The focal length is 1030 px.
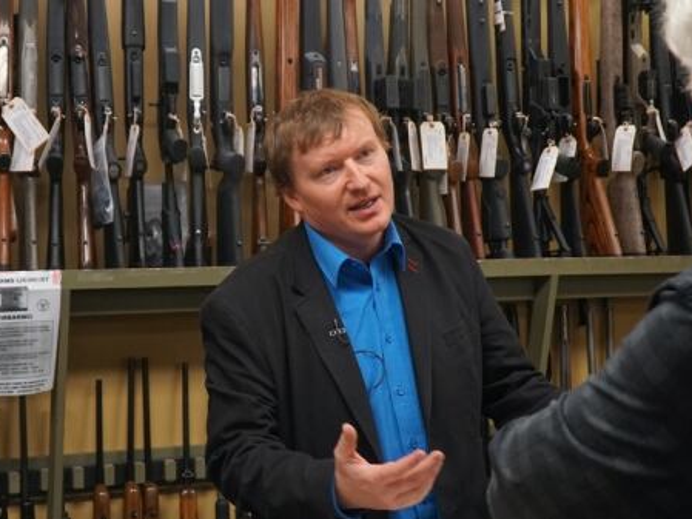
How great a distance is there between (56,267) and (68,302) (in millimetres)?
139

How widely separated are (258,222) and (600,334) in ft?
4.94

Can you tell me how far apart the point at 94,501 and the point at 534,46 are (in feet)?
6.95

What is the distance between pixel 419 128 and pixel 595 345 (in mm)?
1213

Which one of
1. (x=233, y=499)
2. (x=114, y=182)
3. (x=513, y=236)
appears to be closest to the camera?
(x=233, y=499)

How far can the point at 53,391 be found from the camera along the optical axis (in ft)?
10.1

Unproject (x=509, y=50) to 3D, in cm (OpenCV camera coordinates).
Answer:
(56, -72, 360)

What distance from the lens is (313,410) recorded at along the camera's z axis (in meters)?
1.74

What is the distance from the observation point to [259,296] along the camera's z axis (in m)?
1.79

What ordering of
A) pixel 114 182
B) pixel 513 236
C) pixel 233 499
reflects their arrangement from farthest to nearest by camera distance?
1. pixel 513 236
2. pixel 114 182
3. pixel 233 499

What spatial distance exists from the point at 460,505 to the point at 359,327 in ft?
1.13

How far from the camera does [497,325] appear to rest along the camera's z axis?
1909 mm

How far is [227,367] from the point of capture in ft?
5.70

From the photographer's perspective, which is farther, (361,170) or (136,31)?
(136,31)

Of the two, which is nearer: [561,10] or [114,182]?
[114,182]

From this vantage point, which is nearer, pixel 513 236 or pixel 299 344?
pixel 299 344

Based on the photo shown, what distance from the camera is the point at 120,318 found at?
3.26 metres

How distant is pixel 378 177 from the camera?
1889 millimetres

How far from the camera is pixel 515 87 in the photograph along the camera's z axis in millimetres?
3573

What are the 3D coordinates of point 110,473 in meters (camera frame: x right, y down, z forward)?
(-0.74, 0.67, 3.19)

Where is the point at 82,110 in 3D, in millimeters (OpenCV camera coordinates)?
(-765, -436, 2939)

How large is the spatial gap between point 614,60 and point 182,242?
1.74 m

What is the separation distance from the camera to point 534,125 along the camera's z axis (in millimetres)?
3557
